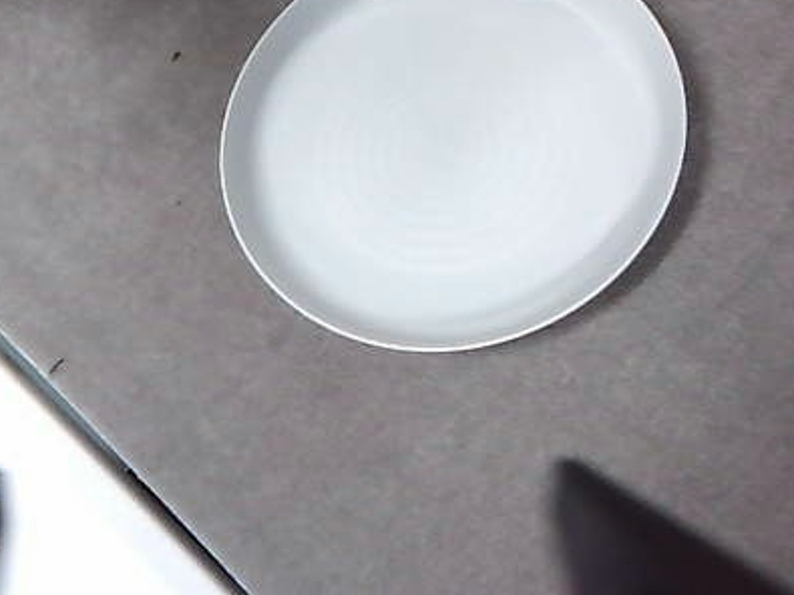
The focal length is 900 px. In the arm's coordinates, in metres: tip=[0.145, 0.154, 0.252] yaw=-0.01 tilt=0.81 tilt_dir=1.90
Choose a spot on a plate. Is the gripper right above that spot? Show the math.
Plate: pixel (455, 129)
Going straight down, the gripper lands at: (486, 583)
Gap right in the picture: about 0.002 m
Gap up in the picture: about 0.179 m
Picture right, in the arm's axes = (cos(yaw), sin(yaw)) = (cos(-0.01), sin(-0.01)) = (1.000, -0.010)
Picture up, in the arm's axes = (-sin(yaw), cos(yaw)) = (0.010, 1.000)
Move = gap right * picture right + gap up * picture up = 0.002 * (1.000, -0.010) + 0.179 * (0.010, 1.000) = (0.004, 0.179) m
Target = tip + move = (0.145, 0.154) + (0.004, 0.179) = (0.149, 0.333) m
Distance to move = sqrt(0.004^2 + 0.179^2) = 0.179 m
Lined up (within 0.02 m)? 0.179 >= 0.02, so no
